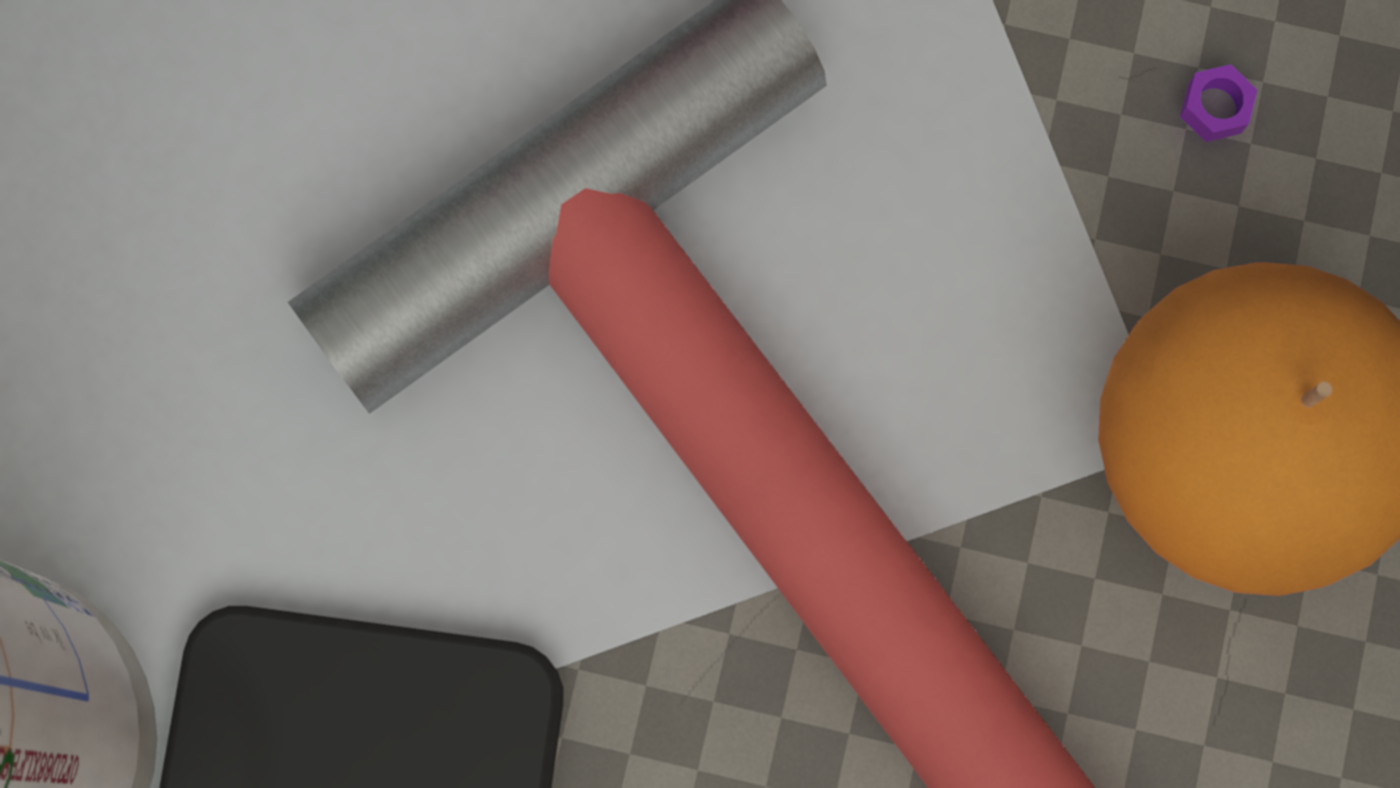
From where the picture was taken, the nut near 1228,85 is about 45 cm away.
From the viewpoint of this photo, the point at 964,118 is 46 cm away.
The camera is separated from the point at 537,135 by 43 cm.
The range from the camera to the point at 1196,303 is 40 cm.
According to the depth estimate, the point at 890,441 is 44 cm from the camera.
